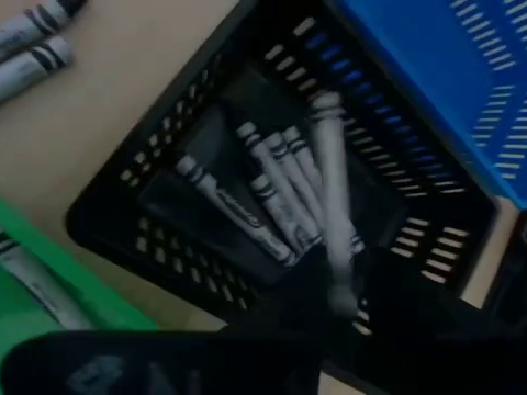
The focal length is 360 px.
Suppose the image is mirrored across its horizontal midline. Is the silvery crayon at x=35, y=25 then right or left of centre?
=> left
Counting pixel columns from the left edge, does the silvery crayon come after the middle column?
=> no
